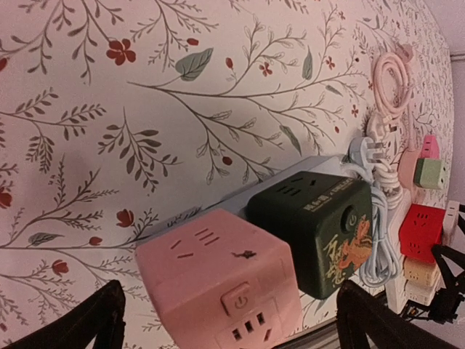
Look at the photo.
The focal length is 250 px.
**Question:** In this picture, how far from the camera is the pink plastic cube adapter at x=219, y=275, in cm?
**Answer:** 8.6

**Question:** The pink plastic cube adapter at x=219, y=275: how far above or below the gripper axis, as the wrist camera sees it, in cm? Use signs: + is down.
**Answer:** -1.5

